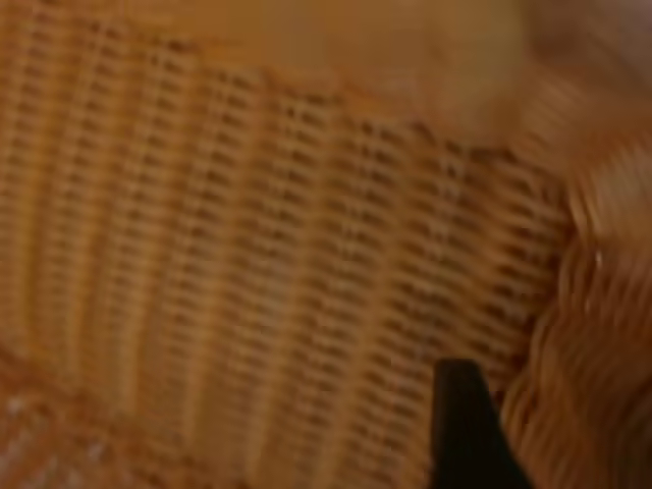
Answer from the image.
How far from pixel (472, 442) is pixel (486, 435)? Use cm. ~0.3 cm
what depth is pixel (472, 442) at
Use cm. It's 9.4 cm away.
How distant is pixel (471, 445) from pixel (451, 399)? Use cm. Roughly 1.4 cm.
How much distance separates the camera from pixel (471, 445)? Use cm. It's about 9.3 cm away.
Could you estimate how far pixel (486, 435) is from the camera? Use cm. The depth is 9.6 cm.
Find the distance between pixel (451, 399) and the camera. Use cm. About 10.7 cm.
